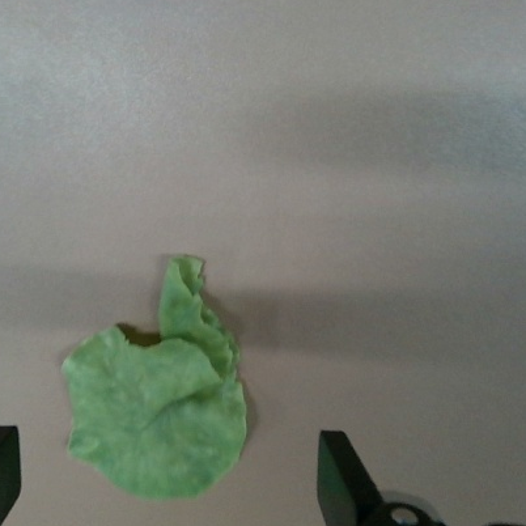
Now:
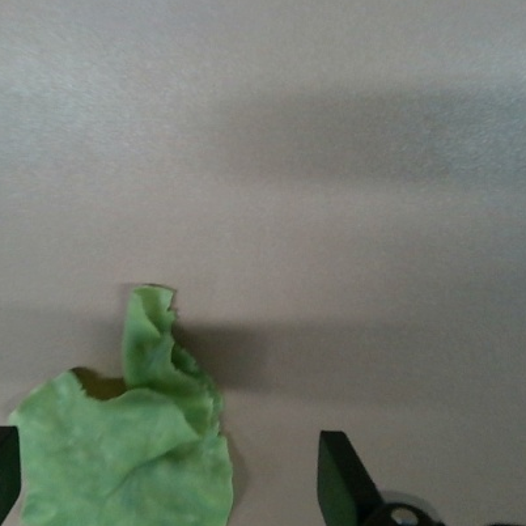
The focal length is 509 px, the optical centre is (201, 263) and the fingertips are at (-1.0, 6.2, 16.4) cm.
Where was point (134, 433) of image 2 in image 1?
[168, 376]
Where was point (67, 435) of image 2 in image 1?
[111, 378]
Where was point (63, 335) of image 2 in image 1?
[109, 295]
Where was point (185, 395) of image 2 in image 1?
[210, 345]
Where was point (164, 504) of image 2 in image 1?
[188, 438]
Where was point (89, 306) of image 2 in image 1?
[132, 272]
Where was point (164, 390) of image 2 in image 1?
[194, 340]
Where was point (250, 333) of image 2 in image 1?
[265, 296]
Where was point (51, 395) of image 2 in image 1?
[98, 346]
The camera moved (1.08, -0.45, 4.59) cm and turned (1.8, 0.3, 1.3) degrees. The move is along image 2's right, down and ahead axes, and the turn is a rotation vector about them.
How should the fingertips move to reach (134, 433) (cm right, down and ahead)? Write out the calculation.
Match in image 1: (168, 376)
Lens distortion: small
With the camera's turn undone = (168, 376) rotated by (-1.8, -0.3, -1.3) degrees = (168, 394)
Parallax in y = 394 - 433 = -39 px
Pixels from centre = 394 - 263 = 131 px
Depth = (focal length · move down - pixels from centre · move ahead) / parallax = (509 · (-0.45) - 131 · 4.59) / (-39) = (-229.05 - 601.29) / (-39) = -830.34 / (-39) = 21.3 cm
Right of the camera = (x - centre x) · depth / focal length = (134 - 201) · 21.3 / 509 = -2.8 cm
Down from the camera = (y - centre y) · depth / focal length = (433 - 263) · 21.3 / 509 = 7.1 cm
From the fingertips = (right, down, depth) - fingertips = (-2.8, 7.1, 21.3) - (-1.0, 6.2, 16.4) = (-1.8, 0.9, 4.9) cm
Would closing now pinch that exact spot? no
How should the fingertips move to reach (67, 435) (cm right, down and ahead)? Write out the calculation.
Match in image 1: (111, 378)
Lens distortion: small
With the camera's turn undone = (111, 378) rotated by (-1.8, -0.3, -1.3) degrees = (110, 397)
Parallax in x = 110 - 67 = 43 px
Pixels from centre = 110 - 201 = -91 px
Depth = (focal length · move right - pixels from centre · move ahead) / parallax = (509 · 1.08 - (-91) · 4.59) / 43 = (549.72 - (-417.69)) / 43 = 967.41 / 43 = 22.5 cm
Right of the camera = (x - centre x) · depth / focal length = (67 - 201) · 22.5 / 509 = -5.9 cm
Down from the camera = (y - centre y) · depth / focal length = (435 - 263) · 22.5 / 509 = 7.6 cm
From the fingertips = (right, down, depth) - fingertips = (-5.9, 7.6, 22.5) - (-1.0, 6.2, 16.4) = (-4.9, 1.4, 6.1) cm
Would closing now pinch that exact spot? no
